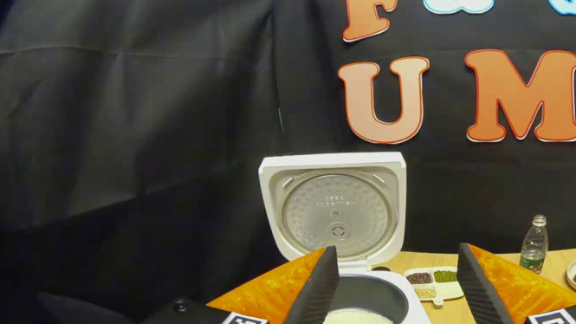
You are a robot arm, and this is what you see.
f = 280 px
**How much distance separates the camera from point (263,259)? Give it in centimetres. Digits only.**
102.0

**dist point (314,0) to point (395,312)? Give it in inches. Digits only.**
46.6

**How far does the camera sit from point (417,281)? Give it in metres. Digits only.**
0.592

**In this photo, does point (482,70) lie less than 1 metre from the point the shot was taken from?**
yes

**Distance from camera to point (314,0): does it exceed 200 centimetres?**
no

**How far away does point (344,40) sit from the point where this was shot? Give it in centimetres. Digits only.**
89.6

